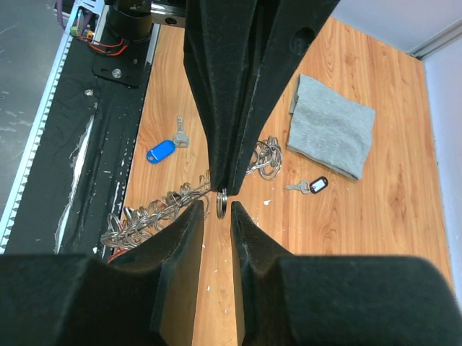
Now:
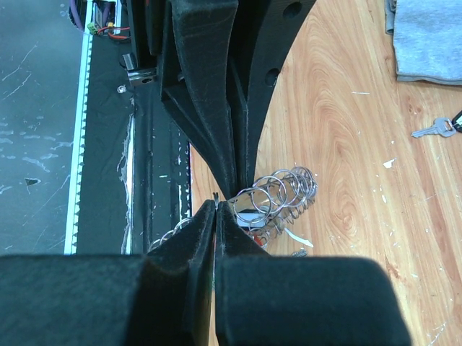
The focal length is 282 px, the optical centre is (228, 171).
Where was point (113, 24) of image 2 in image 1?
[93, 35]
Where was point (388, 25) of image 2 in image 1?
[291, 109]
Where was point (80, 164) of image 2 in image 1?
[36, 144]
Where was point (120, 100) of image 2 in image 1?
[85, 101]
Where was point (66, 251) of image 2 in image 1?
[5, 214]
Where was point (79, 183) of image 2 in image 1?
[31, 159]
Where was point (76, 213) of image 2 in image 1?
[23, 184]
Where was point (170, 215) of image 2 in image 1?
[105, 203]
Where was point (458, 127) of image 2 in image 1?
[312, 189]
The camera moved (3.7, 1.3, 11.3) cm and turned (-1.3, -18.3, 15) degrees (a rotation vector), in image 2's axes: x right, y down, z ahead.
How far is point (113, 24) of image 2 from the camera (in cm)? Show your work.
In image 1: (93, 35)
Lens distortion: small
With the camera's turn undone = (93, 35) rotated by (1.3, 18.3, -15) degrees = (163, 67)
Disparity in x = 163 - 113 = 50 px
Pixels from centre = 163 - 228 = -65 px
Depth = (focal length * move right - pixels from centre * move ahead) / disparity = (282 * 3.7 - (-65) * 11.3) / 50 = (1043.4 - (-734.5)) / 50 = 1777.9 / 50 = 35.6 cm
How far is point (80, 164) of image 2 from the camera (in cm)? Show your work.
In image 1: (36, 144)
Lens distortion: small
With the camera's turn undone = (36, 144) rotated by (1.3, 18.3, -15) degrees = (145, 175)
Disparity in x = 145 - 80 = 65 px
Pixels from centre = 145 - 228 = -83 px
Depth = (focal length * move right - pixels from centre * move ahead) / disparity = (282 * 3.7 - (-83) * 11.3) / 65 = (1043.4 - (-937.9)) / 65 = 1981.3 / 65 = 30.5 cm
